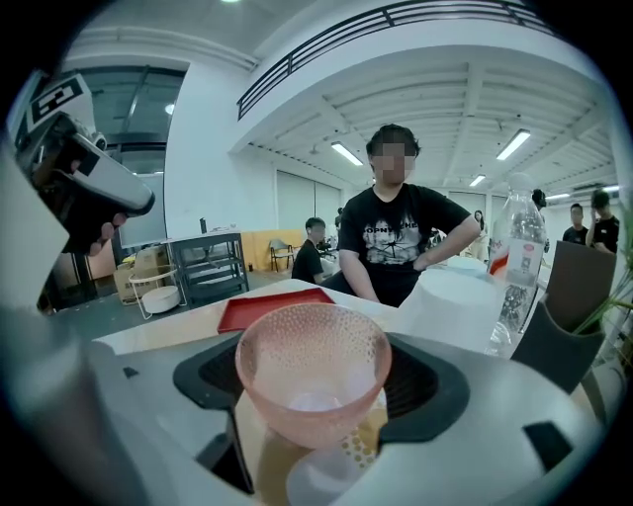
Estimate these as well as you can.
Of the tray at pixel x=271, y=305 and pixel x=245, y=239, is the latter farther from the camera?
Yes.
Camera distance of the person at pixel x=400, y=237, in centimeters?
55.5 centimeters.
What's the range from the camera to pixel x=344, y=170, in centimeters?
436.2 centimeters.
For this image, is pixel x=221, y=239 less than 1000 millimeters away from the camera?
No.
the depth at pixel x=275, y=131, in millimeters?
2221 millimeters.
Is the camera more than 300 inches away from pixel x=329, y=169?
No.
